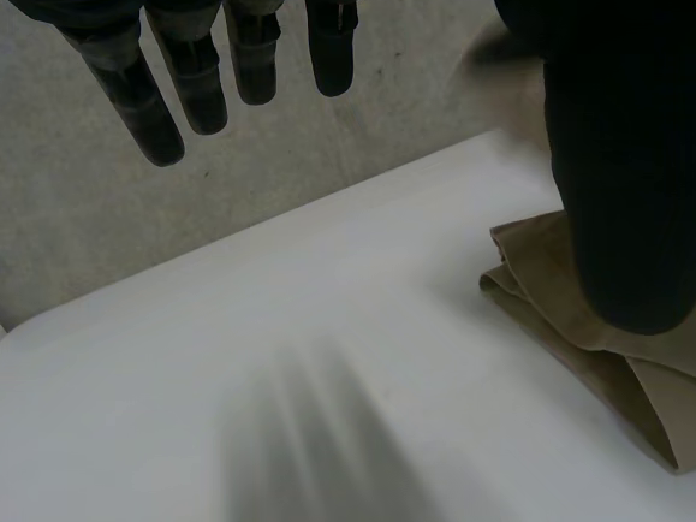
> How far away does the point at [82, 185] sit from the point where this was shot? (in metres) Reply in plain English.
From the lens, the point at [82, 185] is about 0.671 metres away.
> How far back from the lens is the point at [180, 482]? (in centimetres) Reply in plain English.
From the viewpoint of this photo, the point at [180, 482] is 27.5 centimetres away.
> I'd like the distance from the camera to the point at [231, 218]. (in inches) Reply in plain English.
The distance between the lens and the point at [231, 218] is 29.3 inches.
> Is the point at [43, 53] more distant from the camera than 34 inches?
no
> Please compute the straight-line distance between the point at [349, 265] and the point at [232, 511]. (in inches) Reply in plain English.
From the point at [349, 265] to the point at [232, 511] it is 11.1 inches.
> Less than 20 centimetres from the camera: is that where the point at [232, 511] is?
no
